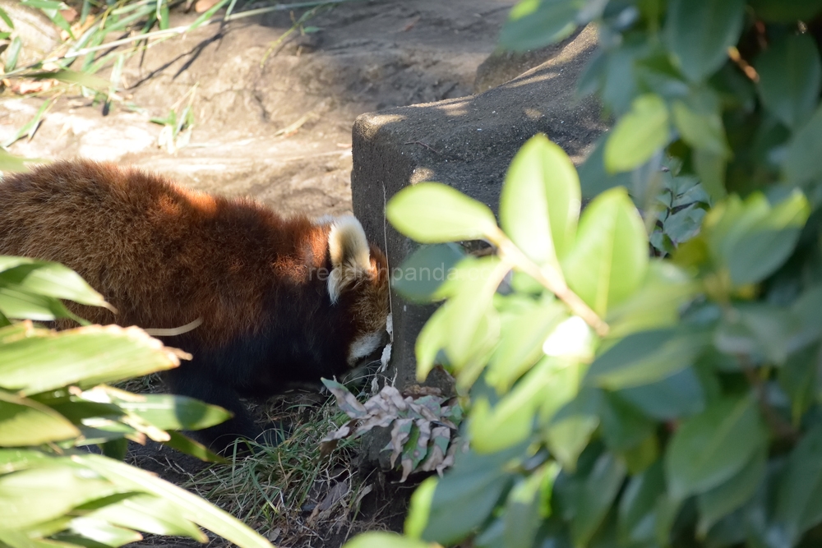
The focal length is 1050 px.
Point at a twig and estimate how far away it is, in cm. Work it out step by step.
Pixel: (549, 281)
Edges: (489, 234), (607, 330)
Apparent span = √((607 - 489)² + (330 - 234)²) = 152 px
Physical span ≈ 8.7 cm
Distance = focal length · physical span / apparent span = 1050 · 8.7 / 152 = 60.1 cm
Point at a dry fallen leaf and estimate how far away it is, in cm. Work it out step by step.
Pixel: (408, 426)
Edges: (325, 385), (457, 439)
Apparent span = √((457 - 325)² + (439 - 385)²) = 143 px
Physical span ≈ 14.6 cm
Distance = focal length · physical span / apparent span = 1050 · 14.6 / 143 = 107.2 cm
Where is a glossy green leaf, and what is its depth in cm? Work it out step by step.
Pixel: (541, 200)
Edges: (539, 135), (542, 263)
Apparent span = √((542 - 539)² + (263 - 135)²) = 128 px
Physical span ≈ 7.4 cm
Distance = focal length · physical span / apparent span = 1050 · 7.4 / 128 = 60.7 cm
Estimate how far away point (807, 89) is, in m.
0.608
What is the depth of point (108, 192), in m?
1.304
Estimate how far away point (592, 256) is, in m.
0.598
